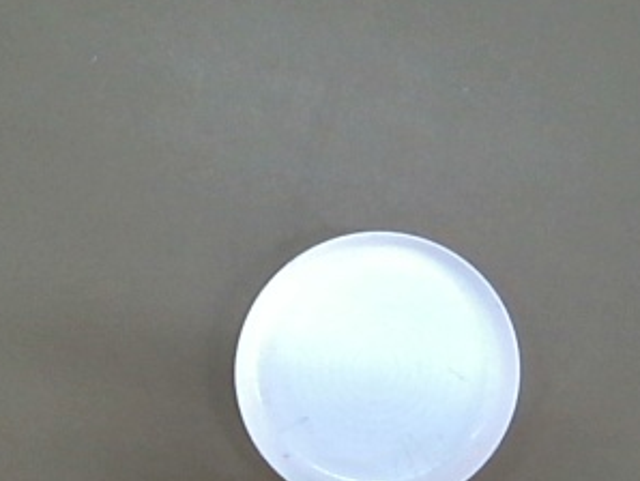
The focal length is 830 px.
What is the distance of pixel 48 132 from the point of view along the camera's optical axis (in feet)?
1.802

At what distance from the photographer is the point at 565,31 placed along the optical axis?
552 millimetres

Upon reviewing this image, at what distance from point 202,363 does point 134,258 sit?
8.4cm

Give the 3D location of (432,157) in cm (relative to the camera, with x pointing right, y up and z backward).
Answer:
(7.3, 5.3, -55.3)

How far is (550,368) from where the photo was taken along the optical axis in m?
0.556

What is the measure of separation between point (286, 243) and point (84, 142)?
148 mm

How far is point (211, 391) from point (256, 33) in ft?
0.779

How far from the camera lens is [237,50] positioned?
1.804 ft

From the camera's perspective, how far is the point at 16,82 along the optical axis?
54.8 centimetres

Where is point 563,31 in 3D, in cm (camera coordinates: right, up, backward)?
(15.6, 13.4, -55.2)

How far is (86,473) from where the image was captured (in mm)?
554

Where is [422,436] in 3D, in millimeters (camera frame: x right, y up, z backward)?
(69, -133, -553)

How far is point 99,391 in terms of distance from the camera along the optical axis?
1.816 feet

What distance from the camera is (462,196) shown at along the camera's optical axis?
55.3 centimetres

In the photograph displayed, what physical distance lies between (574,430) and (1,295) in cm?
39.8

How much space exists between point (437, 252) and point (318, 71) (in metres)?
0.140

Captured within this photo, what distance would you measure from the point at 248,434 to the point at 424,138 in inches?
9.04

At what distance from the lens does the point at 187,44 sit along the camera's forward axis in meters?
0.549
